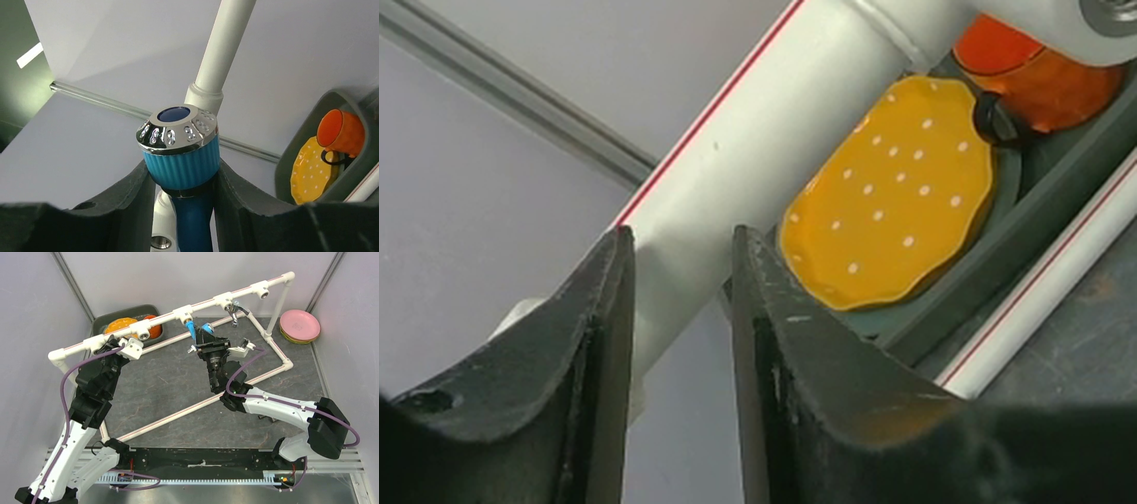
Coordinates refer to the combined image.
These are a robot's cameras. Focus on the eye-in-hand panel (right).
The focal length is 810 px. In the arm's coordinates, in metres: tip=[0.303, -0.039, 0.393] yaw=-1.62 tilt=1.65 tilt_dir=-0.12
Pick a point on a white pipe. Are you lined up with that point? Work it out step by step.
White pipe: at (711, 159)
Spot straight below the gripper: (685, 247)
Gap right in the picture ≈ 0.012 m
Gap up in the picture ≈ 0.011 m
Picture right, in the arm's axes = (cos(yaw), sin(yaw)) = (cos(-1.62), sin(-1.62)) = (-0.049, -0.999)
Picture up, in the arm's axes = (-sin(yaw), cos(yaw)) = (0.999, -0.049)
Move = gap right · picture right + gap up · picture up = 0.012 · (-0.049, -0.999) + 0.011 · (0.999, -0.049) = (0.010, -0.013) m
Goal = tip + move = (0.303, -0.039) + (0.010, -0.013) = (0.313, -0.052) m
Distance to move = √(0.010² + (-0.013)²) = 0.016 m
Lined up (within 0.02 m)? 0.016 < 0.02, so yes
